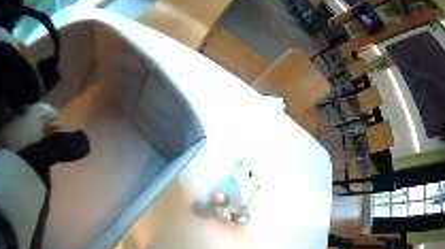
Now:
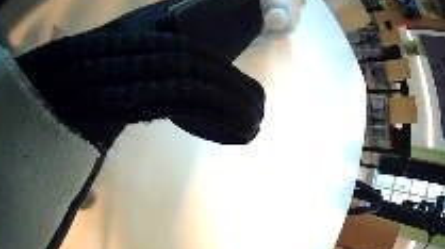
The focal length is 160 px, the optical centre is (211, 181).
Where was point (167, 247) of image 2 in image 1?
out of view
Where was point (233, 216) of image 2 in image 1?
out of view
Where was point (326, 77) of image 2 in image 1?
[284, 196]
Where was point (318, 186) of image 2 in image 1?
out of view
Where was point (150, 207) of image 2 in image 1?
out of view
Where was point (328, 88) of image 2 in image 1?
[286, 202]
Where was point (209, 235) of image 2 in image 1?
out of view
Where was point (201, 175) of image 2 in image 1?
out of view
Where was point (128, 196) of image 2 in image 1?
out of view
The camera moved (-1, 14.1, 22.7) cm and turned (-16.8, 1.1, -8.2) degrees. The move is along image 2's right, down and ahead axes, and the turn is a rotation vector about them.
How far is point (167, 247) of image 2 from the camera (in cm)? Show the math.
Match in image 1: out of view, so can't triangulate
Depth: about 15.0 cm
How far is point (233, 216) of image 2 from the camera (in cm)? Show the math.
Match in image 1: out of view, so can't triangulate
Depth: about 17.9 cm
